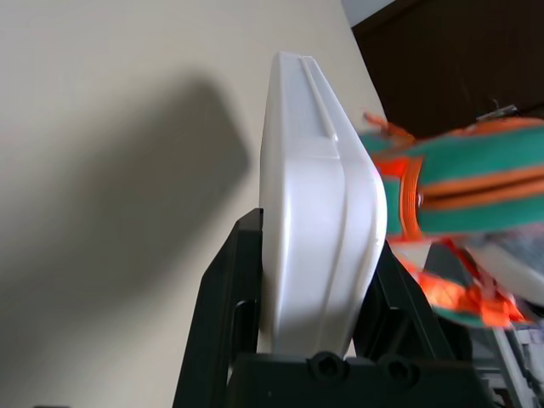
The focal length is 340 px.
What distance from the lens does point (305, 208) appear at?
7.5 centimetres

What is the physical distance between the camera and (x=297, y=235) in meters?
0.075

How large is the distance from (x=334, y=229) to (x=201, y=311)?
35 mm

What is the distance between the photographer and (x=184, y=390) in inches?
2.40

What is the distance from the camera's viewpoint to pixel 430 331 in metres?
0.077

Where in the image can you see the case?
(309, 187)

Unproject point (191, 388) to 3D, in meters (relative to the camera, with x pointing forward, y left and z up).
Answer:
(0.061, 0.015, -0.034)

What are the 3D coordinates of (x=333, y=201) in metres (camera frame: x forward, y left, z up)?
(0.076, -0.014, 0.001)

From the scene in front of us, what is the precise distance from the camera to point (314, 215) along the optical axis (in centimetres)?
7.5

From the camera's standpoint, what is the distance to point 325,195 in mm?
76

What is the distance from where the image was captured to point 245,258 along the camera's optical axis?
0.092 m

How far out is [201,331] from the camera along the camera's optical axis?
0.235 ft
